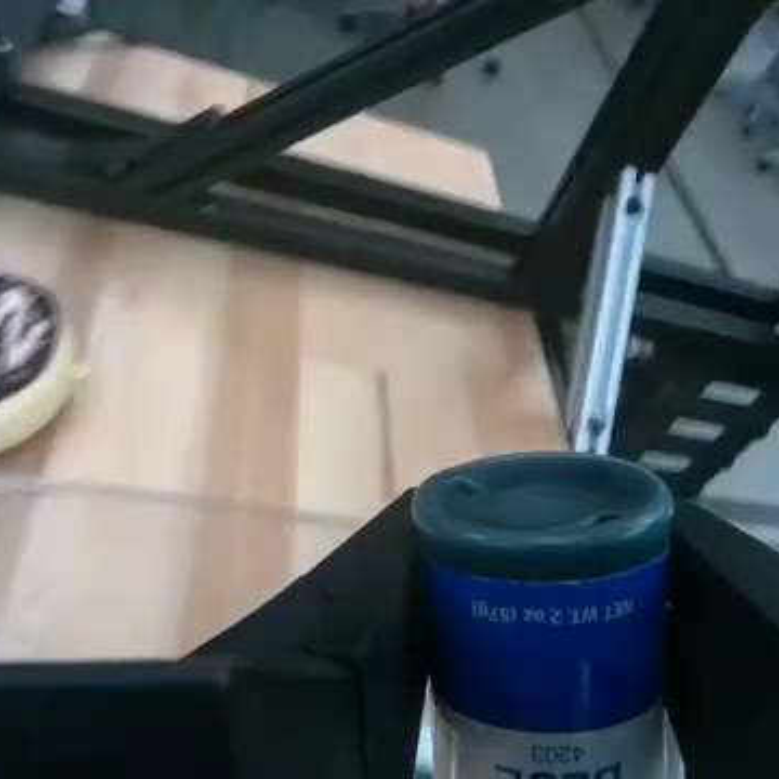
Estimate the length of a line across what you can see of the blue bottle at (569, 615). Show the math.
Actual size: about 2.7 cm
Endpoints: (431, 615), (663, 615)
Apparent size = 663 - 431 = 232 px
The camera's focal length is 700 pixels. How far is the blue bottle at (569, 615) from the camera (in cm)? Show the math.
Distance = focal length * actual size / apparent size = 700 * 2.7 / 232 = 8.1 cm
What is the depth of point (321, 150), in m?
0.46
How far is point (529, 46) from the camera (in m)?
3.44
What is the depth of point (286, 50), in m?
2.13
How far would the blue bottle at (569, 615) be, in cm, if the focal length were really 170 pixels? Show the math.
Distance = focal length * actual size / apparent size = 170 * 2.7 / 232 = 2.0 cm
